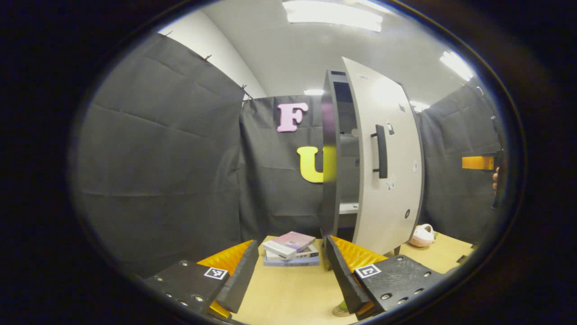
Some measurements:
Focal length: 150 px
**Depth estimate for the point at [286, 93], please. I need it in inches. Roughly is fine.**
About 116 in.

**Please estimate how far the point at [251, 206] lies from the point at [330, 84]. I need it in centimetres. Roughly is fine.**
Looks like 109 cm.

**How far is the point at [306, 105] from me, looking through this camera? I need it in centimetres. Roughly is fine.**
130 cm, roughly.

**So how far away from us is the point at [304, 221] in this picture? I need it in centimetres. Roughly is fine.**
Close to 102 cm.

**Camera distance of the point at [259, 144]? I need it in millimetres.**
It's about 1216 mm away.

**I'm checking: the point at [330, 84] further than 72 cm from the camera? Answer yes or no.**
No.

